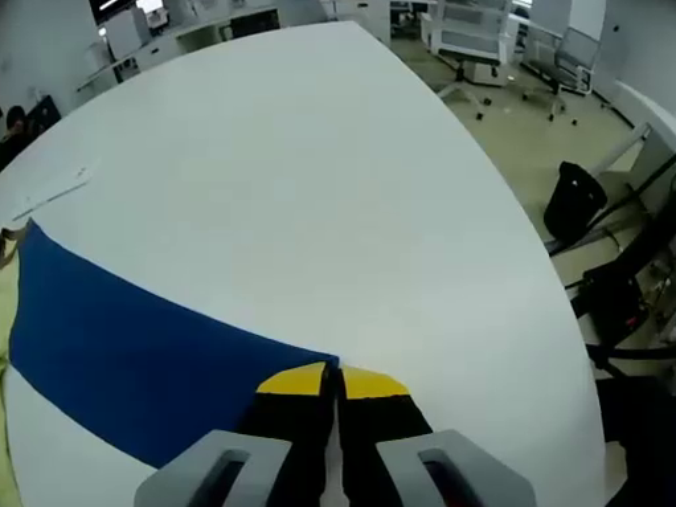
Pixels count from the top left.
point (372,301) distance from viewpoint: 5.7in.
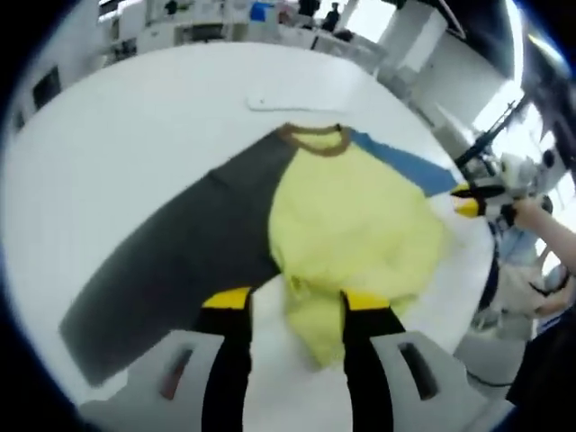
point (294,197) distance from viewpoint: 9.3in.
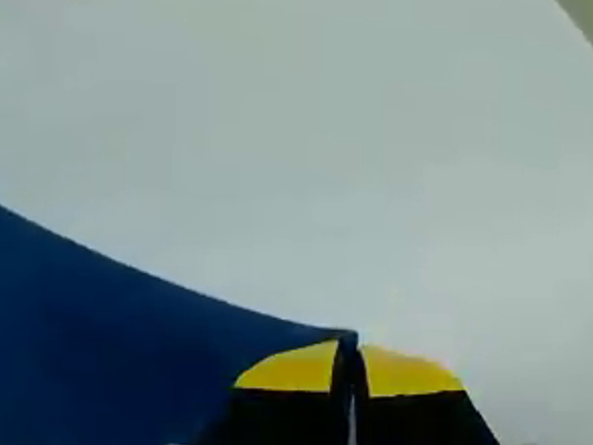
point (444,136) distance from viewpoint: 6.8in.
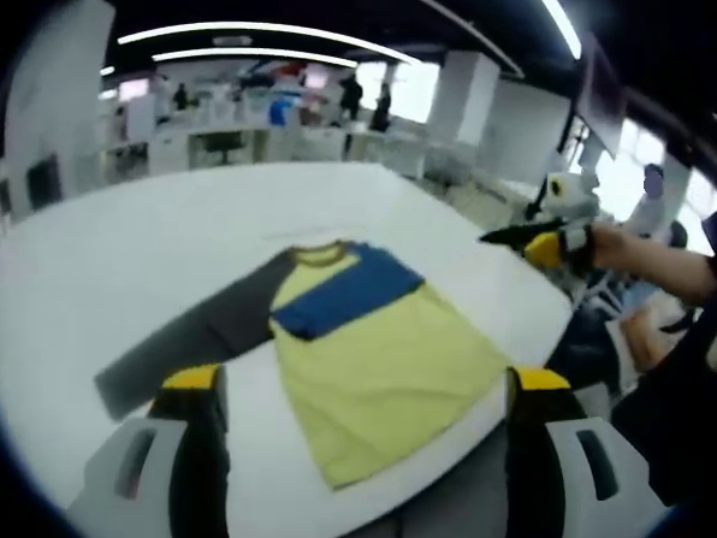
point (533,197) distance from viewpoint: 74.2in.
